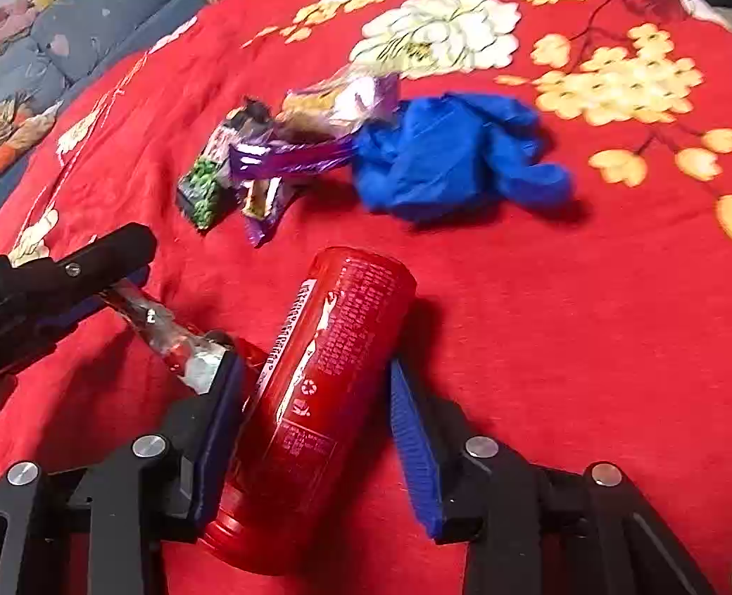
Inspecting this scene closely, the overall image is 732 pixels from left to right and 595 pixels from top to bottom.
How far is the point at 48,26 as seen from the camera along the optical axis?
4.935 ft

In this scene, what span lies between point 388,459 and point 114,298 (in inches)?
4.75

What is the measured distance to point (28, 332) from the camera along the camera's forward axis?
115 mm

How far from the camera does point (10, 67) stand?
1450 millimetres

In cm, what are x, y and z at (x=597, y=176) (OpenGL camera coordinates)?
(8.2, 4.0, -13.1)

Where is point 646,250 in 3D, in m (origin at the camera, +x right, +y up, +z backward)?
(0.087, 0.012, -0.112)

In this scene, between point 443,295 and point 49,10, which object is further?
point 49,10

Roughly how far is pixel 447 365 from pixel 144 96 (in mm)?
433

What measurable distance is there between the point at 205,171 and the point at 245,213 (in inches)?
2.34

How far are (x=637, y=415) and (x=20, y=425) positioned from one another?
299 millimetres

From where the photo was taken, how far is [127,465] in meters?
0.067

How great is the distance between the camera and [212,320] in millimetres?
171

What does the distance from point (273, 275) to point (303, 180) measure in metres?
0.047

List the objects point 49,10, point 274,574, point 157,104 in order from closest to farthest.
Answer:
1. point 274,574
2. point 157,104
3. point 49,10

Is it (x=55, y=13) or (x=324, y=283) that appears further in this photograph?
(x=55, y=13)

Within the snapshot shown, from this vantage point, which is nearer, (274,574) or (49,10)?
(274,574)

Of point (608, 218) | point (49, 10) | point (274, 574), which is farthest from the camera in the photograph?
point (49, 10)

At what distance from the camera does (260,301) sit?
0.545 ft

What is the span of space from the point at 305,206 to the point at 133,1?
2.517 meters

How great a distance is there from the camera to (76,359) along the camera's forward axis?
19.6cm

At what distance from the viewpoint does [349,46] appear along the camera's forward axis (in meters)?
0.250

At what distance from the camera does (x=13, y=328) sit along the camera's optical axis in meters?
0.107

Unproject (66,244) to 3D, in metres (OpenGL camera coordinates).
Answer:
(-0.235, 0.038, -0.280)
